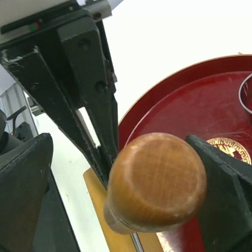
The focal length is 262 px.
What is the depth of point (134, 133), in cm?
39.9
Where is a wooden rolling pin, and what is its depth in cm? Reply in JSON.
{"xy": [156, 180], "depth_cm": 8.1}
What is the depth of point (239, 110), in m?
0.333
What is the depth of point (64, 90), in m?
0.178
